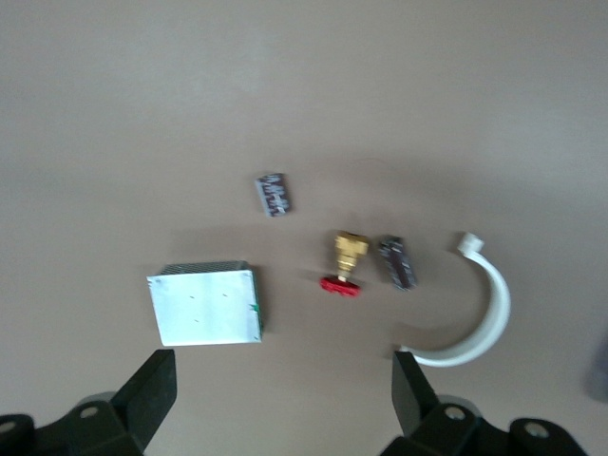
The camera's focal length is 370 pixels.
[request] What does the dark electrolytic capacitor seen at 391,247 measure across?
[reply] around 2.8 cm
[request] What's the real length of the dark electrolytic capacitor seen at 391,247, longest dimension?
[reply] around 7.0 cm
